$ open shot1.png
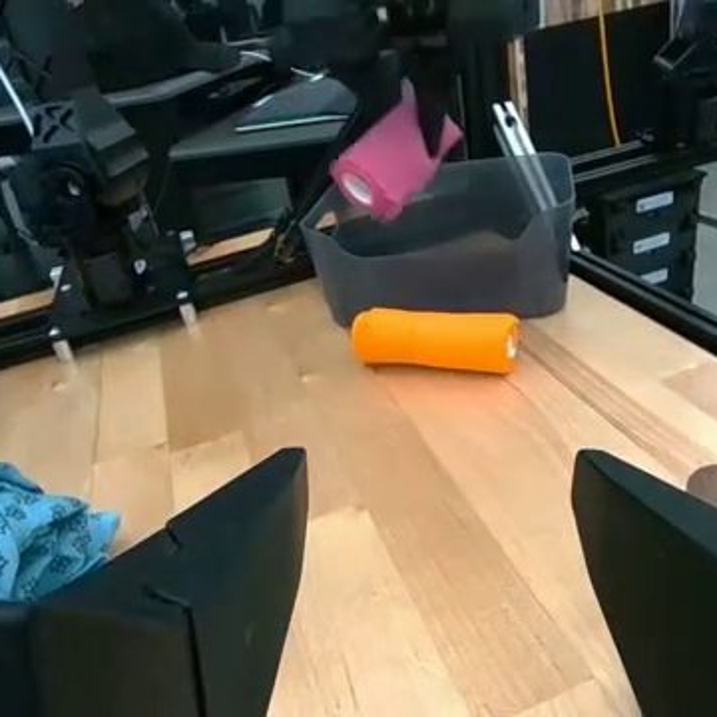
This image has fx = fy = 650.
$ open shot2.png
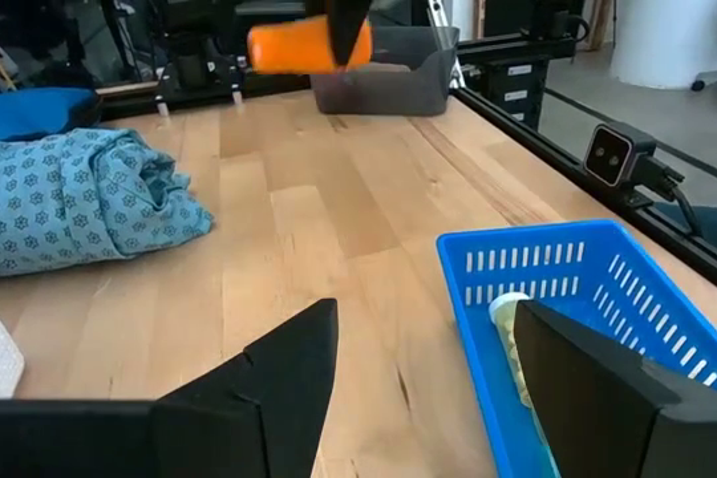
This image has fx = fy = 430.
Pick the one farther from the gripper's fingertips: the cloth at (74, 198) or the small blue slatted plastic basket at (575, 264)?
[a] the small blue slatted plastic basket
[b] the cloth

b

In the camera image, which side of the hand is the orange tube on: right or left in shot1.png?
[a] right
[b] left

a

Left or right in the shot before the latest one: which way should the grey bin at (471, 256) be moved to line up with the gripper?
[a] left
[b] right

a

